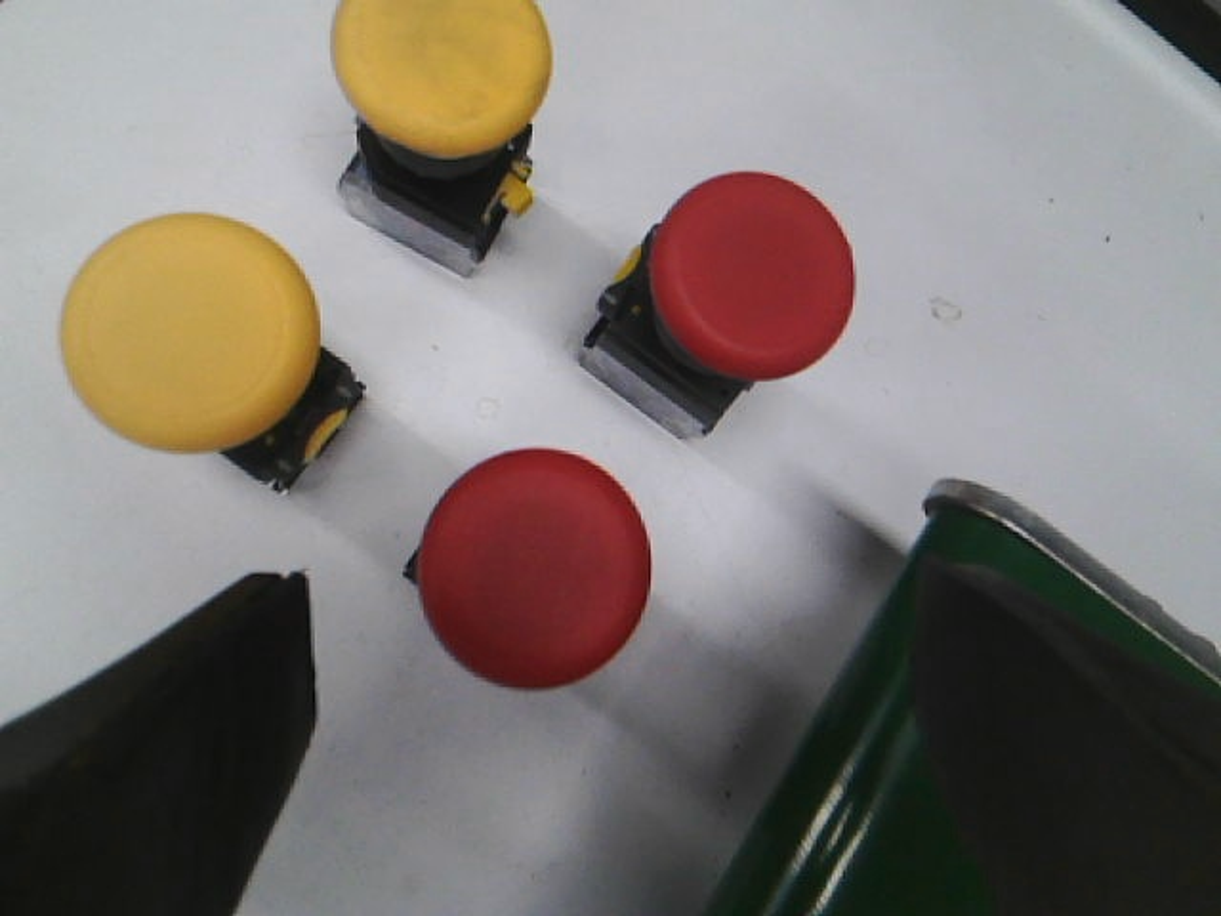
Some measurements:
Input: In a photo editor, should I drag the yellow button at (187, 333) right or left to bring it horizontally closer to the red button at (531, 563)?
Output: Right
Input: After the red button at (531, 563) and the yellow button at (187, 333) trade places, the yellow button at (187, 333) ends up on which side of where it started in the image, left or right?
Output: Right
